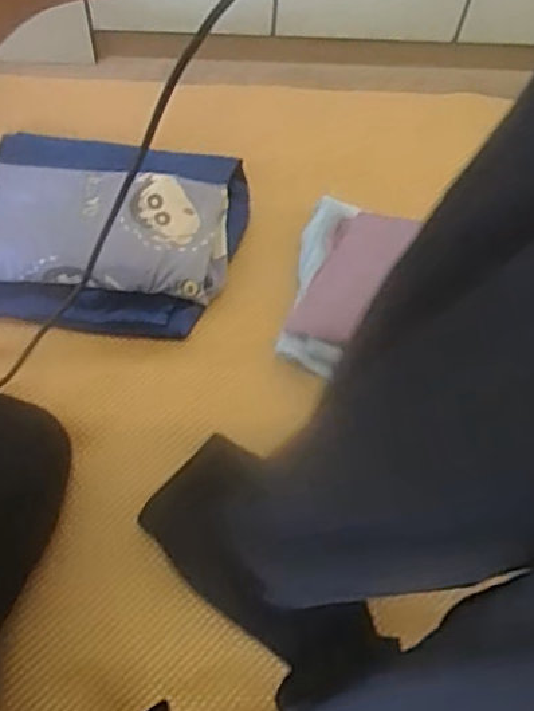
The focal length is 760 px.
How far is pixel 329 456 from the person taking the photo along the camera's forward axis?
544 mm

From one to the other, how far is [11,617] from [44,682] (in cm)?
6.7

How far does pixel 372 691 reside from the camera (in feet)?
1.655

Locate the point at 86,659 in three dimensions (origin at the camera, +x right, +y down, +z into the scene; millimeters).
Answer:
(-165, 276, 704)

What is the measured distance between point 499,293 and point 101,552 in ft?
1.627

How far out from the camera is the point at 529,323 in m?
0.383

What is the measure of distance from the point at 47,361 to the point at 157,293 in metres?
0.149

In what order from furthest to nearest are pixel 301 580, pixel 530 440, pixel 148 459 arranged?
pixel 148 459 → pixel 301 580 → pixel 530 440

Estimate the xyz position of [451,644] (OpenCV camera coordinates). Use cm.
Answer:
(11.2, 17.5, 47.8)

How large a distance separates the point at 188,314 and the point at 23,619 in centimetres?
35.3

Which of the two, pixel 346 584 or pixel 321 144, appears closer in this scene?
pixel 346 584

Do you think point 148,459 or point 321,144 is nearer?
point 148,459

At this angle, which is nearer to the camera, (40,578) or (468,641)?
(468,641)

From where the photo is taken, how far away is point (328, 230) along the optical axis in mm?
888

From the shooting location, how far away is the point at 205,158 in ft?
3.074

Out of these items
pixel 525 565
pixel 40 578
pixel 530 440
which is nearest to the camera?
pixel 530 440

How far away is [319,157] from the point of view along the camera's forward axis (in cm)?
104.0

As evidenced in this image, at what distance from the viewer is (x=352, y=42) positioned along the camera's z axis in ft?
5.542

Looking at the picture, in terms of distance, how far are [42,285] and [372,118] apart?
518 millimetres

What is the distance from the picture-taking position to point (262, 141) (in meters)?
1.024

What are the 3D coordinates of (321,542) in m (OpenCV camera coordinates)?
(0.039, 0.135, 0.561)

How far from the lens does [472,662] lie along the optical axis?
0.448 meters

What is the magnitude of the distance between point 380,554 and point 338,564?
0.148 ft
